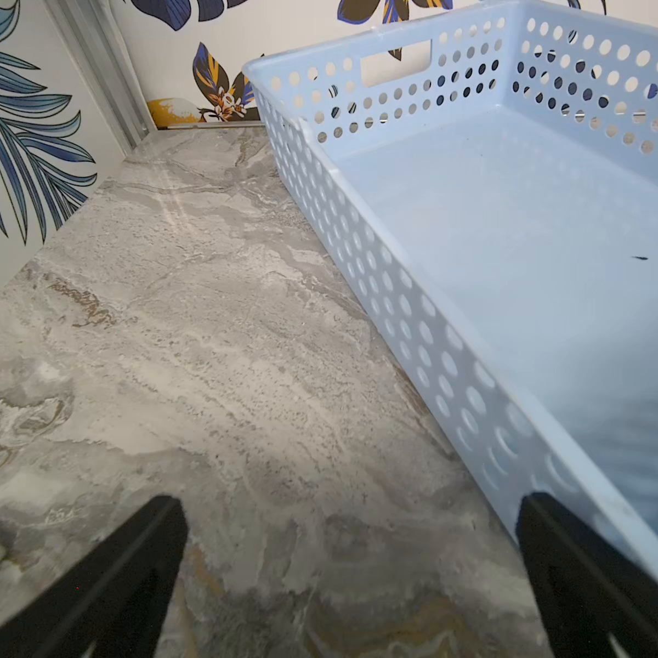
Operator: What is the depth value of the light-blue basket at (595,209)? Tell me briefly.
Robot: It's about 10.2 inches away.
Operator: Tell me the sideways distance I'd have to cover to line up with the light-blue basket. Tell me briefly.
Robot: Just about 6.8 inches right.
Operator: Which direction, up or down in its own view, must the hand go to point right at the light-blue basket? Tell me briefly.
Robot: Move up in the image.
